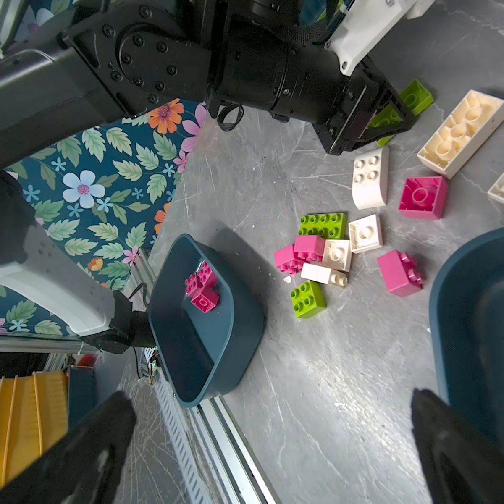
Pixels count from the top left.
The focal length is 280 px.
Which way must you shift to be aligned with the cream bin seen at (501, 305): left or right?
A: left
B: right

B

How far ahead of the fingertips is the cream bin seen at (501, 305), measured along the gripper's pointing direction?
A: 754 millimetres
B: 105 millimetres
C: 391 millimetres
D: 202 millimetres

B

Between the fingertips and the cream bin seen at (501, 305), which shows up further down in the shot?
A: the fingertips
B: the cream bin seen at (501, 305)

A

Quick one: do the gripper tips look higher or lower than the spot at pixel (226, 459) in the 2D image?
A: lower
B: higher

B

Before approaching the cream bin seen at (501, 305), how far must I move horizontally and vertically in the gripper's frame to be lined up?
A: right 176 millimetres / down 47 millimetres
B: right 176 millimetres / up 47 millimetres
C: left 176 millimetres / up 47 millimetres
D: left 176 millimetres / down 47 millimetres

A

